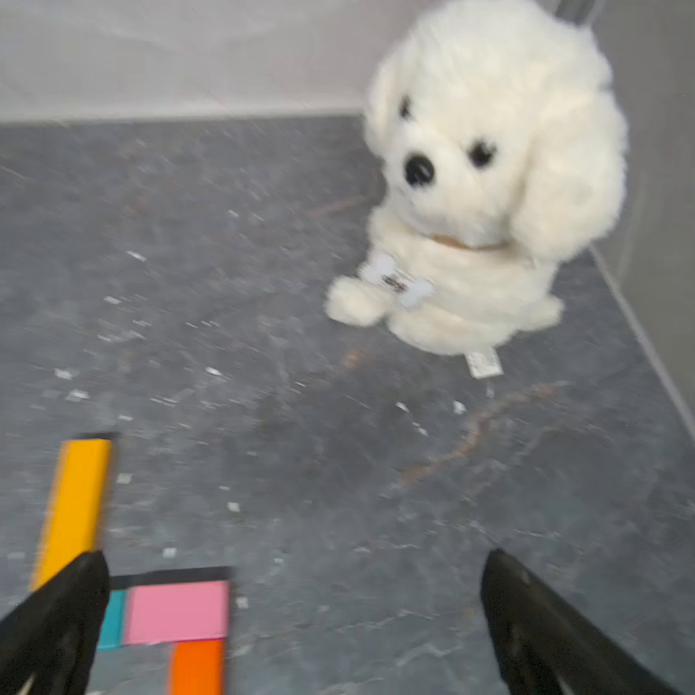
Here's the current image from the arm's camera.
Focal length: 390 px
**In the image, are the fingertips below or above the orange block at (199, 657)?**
The fingertips appear above the orange block at (199, 657) in the image.

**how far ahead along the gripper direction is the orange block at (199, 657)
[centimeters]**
Looks like 7.1 cm.

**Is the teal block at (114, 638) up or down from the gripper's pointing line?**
To aim directly at the teal block at (114, 638), the end effector must shift, in its own frame, down.

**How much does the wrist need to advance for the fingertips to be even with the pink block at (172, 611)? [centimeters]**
8.7 cm.

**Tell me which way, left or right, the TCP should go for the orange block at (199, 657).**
Left, that's it.

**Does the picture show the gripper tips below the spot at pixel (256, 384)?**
Yep.

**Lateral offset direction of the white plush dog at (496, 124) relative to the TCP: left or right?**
Right, judging by the image.

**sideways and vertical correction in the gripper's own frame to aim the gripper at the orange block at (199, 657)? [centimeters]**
The gripper should go 6.6 cm left and 17.6 cm down.

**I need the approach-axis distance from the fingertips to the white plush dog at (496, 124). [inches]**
The white plush dog at (496, 124): 7.0 in.

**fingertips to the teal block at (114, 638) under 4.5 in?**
Nope.

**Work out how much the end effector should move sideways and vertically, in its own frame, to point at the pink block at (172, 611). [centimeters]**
Aligning the claw with the pink block at (172, 611) in the gripper's own frame takes 8.5 cm left and 16.1 cm down.

